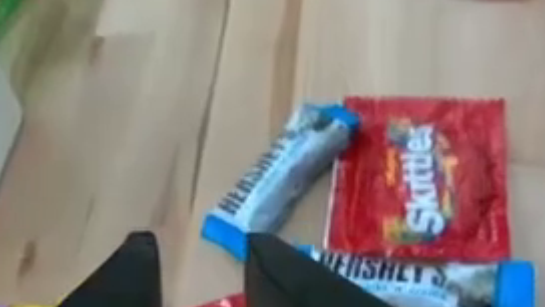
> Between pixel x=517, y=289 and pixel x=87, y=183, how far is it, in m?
The distance is about 0.206m.
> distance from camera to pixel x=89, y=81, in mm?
Maybe 381mm.
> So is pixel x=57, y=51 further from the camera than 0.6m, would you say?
nope
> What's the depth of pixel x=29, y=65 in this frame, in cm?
Roughly 40.0cm from the viewpoint.
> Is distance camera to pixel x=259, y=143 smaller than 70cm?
yep
